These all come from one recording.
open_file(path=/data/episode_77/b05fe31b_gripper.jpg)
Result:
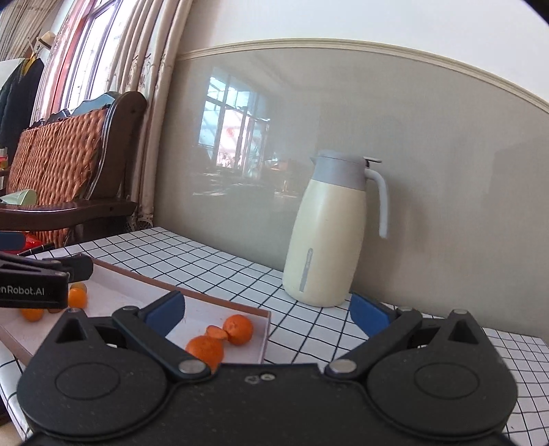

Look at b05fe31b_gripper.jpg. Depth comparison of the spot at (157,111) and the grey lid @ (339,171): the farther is the spot at (157,111).
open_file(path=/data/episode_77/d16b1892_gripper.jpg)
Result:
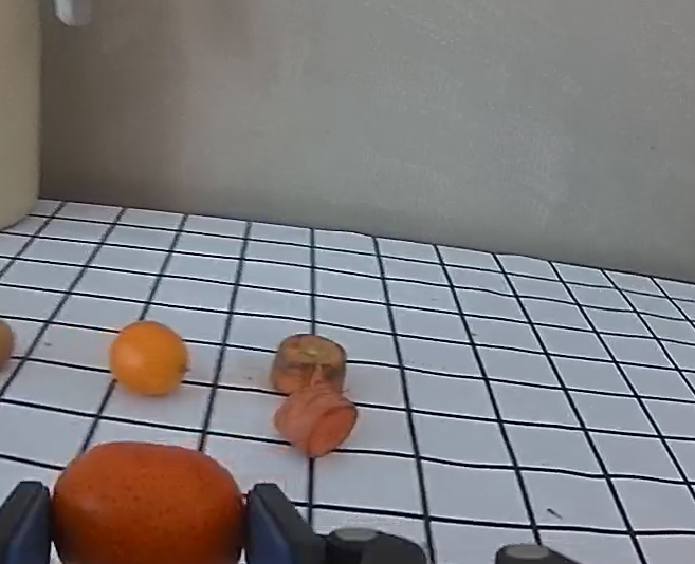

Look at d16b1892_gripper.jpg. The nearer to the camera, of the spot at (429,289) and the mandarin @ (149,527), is the mandarin @ (149,527).
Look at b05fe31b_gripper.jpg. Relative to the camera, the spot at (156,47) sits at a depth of 59.9 centimetres.
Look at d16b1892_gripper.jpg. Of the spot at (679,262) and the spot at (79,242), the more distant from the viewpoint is the spot at (679,262).
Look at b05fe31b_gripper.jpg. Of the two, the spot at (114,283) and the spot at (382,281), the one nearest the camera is the spot at (114,283).
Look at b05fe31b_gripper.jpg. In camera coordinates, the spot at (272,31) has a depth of 53.6 centimetres.
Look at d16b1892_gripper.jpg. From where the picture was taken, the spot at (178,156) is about 59.5 centimetres away.
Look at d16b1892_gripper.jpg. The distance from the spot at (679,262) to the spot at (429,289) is 27.0 centimetres.
